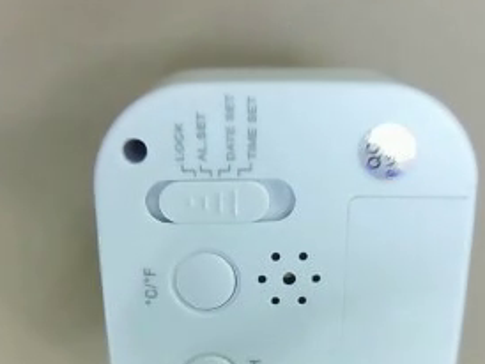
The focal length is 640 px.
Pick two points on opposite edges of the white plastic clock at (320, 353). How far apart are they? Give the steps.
Real span ~ 6.4 cm
Edges: (110, 353), (457, 353)
Span in pixels = 457 - 110 = 347 px
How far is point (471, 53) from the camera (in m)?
0.19
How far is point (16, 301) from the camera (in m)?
0.21
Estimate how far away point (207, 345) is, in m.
0.11
